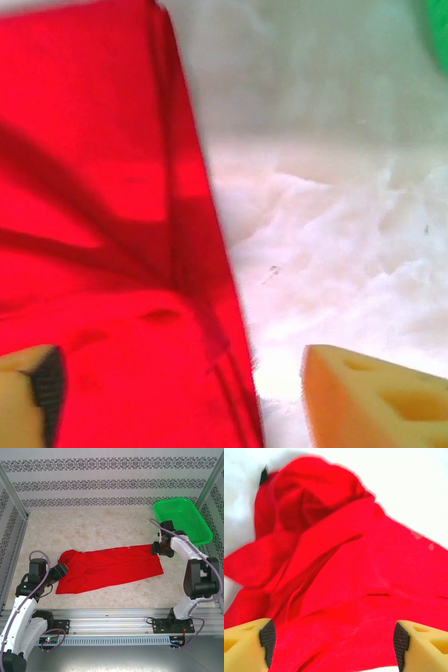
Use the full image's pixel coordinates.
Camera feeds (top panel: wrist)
For the fingertips to be even with the shirt at (5, 165), the arm must advance 8 centimetres.
In the left-right direction, the shirt at (5, 165) is displaced from the claw by 7 centimetres to the left.
In the tool frame, the up-or-down offset from the tool line to the shirt at (5, 165) is 2 centimetres up.
